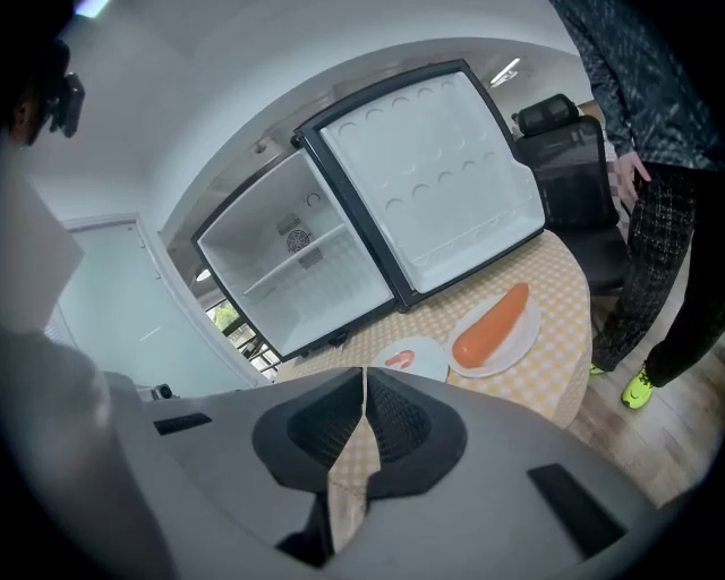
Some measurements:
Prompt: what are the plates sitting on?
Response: They're on a table with a yellow and white checkered covering.

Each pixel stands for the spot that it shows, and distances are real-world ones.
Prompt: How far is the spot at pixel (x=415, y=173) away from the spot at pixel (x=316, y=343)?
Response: 48.4 centimeters

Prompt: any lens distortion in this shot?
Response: yes, strong fisheye with dark corners

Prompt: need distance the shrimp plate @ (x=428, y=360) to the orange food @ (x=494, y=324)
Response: 11.8 centimeters

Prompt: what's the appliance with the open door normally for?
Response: keeping food cold

